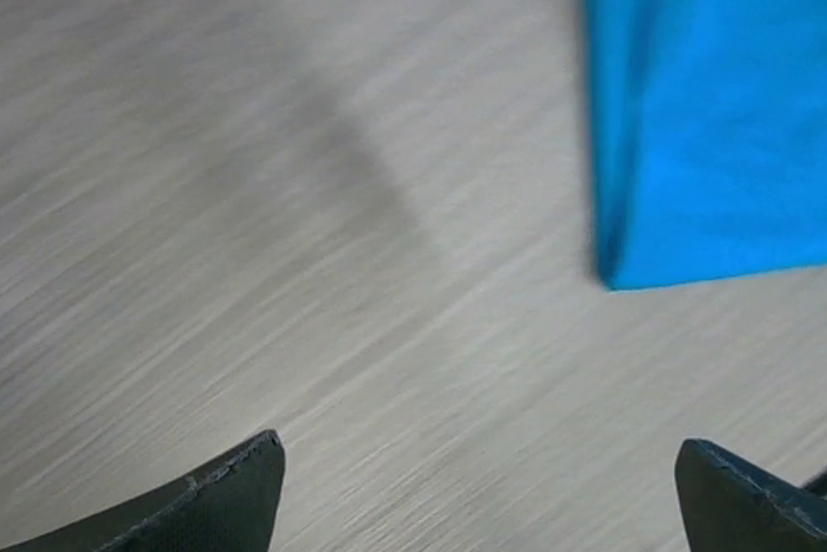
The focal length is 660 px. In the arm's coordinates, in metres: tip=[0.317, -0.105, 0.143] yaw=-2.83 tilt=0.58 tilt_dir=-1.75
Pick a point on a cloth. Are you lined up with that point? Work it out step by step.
Cloth: pixel (790, 108)
Spot straight below the gripper: (392, 297)
Error right in the image ~ 0.167 m
Error up in the image ~ 0.072 m
Image right, in the arm's axes = (cos(yaw), sin(yaw)) = (cos(-2.83), sin(-2.83)) = (-0.952, -0.307)
Image up, in the arm's axes = (-sin(yaw), cos(yaw)) = (0.307, -0.952)
Move = error right * image right + error up * image up = 0.167 * (-0.952, -0.307) + 0.072 * (0.307, -0.952) = (-0.137, -0.120) m
Goal = tip + move = (0.317, -0.105) + (-0.137, -0.120) = (0.180, -0.225) m
Distance to move = sqrt((-0.137)**2 + (-0.120)**2) = 0.182 m
Lined up (within 0.02 m)? 0.182 >= 0.02, so no
